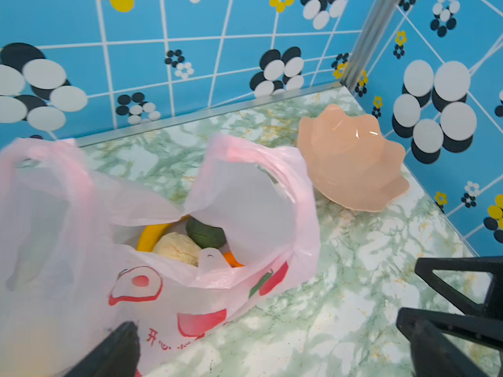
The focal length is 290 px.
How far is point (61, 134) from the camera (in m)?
0.569
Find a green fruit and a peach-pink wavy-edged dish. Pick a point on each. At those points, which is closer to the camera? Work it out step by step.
Green fruit: at (209, 236), depth ≈ 44.7 cm
Peach-pink wavy-edged dish: at (352, 159), depth ≈ 67.8 cm
Comparison: 44.7 < 67.8
Closer: green fruit
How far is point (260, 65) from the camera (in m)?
0.684
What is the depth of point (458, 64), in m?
0.607
